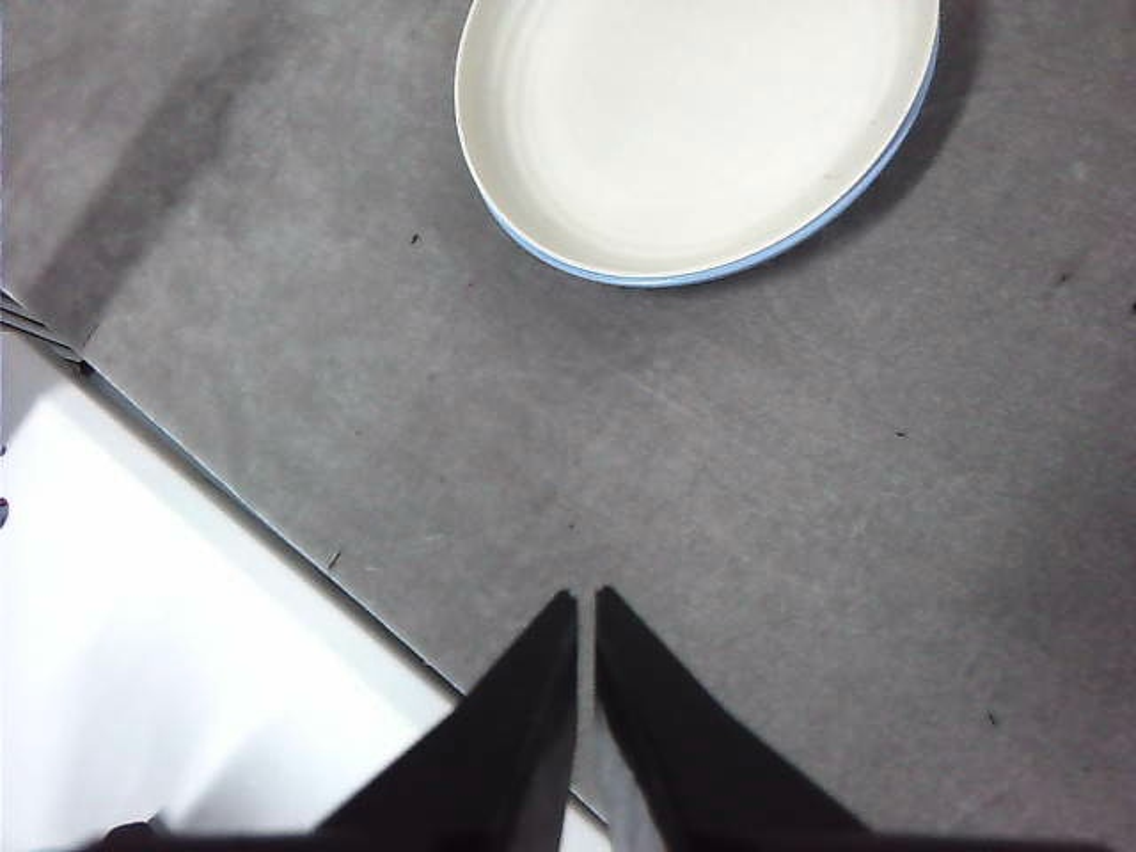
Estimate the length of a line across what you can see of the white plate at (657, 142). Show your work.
Actual size ≈ 18.9 cm
Opposite edges: (462, 142), (899, 142)
Apparent size = 899 − 462 = 437 px
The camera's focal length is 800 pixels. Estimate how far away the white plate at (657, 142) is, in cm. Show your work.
Distance from the camera = focal length × actual size / apparent size = 800 × 18.9 / 437 = 34.6 cm
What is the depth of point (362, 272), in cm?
40.0
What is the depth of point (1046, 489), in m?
0.27
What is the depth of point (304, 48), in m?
0.46
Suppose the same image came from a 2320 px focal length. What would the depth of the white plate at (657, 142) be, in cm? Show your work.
Distance from the camera = focal length × actual size / apparent size = 2320 × 18.9 / 437 = 100.3 cm
